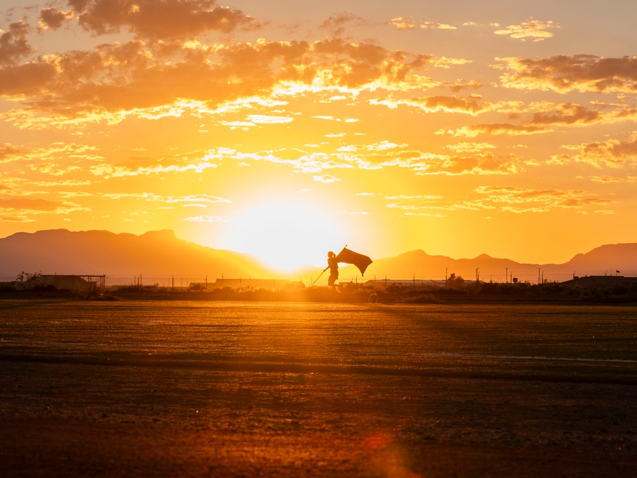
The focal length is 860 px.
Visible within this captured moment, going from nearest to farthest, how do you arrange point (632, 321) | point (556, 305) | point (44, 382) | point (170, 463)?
point (170, 463) → point (44, 382) → point (632, 321) → point (556, 305)

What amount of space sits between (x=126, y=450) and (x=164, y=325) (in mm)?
20446

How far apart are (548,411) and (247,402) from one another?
4275 mm

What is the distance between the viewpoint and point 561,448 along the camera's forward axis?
9395 millimetres

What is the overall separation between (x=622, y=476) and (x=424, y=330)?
19.7 metres

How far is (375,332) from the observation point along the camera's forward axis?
88.7ft

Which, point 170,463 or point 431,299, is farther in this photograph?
point 431,299

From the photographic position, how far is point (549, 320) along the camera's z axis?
34.6m

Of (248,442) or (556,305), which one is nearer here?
(248,442)

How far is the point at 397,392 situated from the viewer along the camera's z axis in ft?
44.6

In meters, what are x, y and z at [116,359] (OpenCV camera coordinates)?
(-4.22, 2.51, 18.09)

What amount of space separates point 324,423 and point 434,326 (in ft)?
63.8

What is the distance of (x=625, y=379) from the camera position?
1498 centimetres

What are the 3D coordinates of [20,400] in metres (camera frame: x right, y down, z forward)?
(-4.39, 2.37, 12.75)

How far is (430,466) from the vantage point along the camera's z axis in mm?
8676

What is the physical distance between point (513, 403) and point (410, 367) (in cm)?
432

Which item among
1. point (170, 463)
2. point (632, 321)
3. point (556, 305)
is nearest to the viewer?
point (170, 463)

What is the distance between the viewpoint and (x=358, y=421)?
36.6 feet

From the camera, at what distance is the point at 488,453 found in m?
9.14

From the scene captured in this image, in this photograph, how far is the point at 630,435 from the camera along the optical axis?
10220 mm

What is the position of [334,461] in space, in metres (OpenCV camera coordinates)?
(0.16, 2.30, 8.90)

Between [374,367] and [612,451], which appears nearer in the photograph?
[612,451]

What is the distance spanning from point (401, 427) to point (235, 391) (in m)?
3.84
